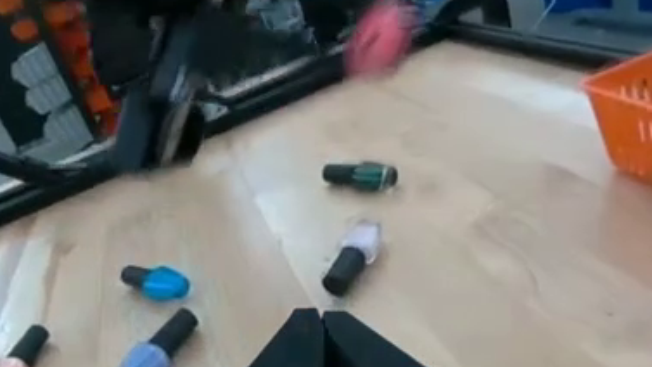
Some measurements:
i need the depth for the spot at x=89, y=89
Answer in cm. 235.4 cm
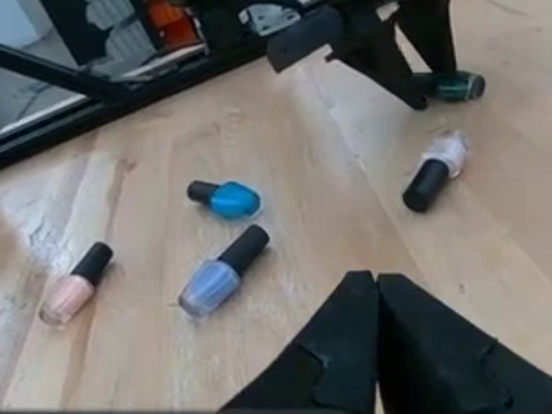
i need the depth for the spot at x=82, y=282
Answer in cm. 38.4 cm
